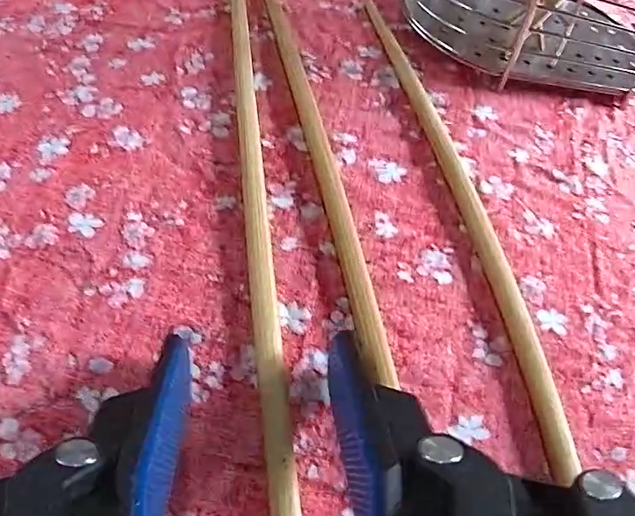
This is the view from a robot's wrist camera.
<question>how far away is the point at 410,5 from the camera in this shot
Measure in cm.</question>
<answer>22 cm</answer>
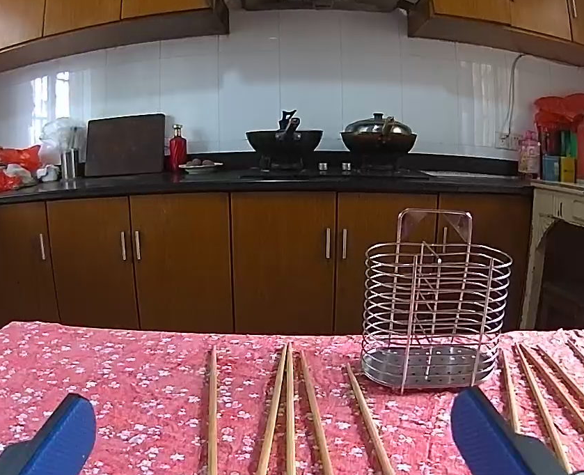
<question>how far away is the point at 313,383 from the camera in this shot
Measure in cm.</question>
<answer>41 cm</answer>
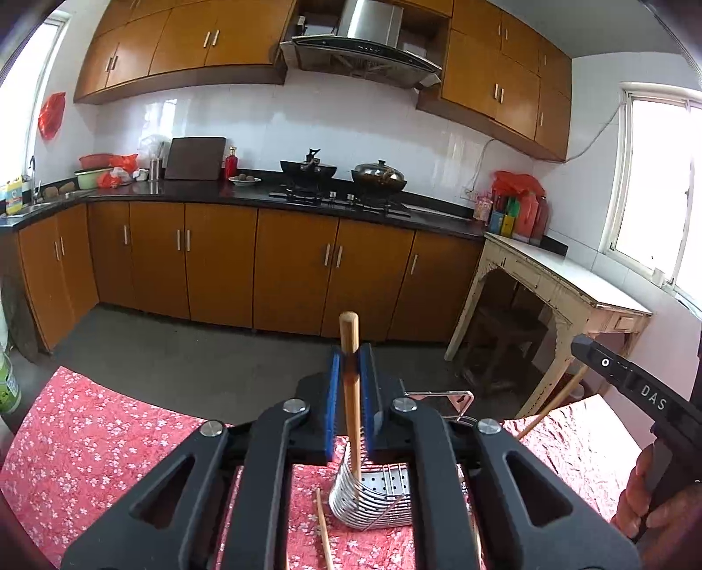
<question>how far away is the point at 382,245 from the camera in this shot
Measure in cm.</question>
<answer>129 cm</answer>
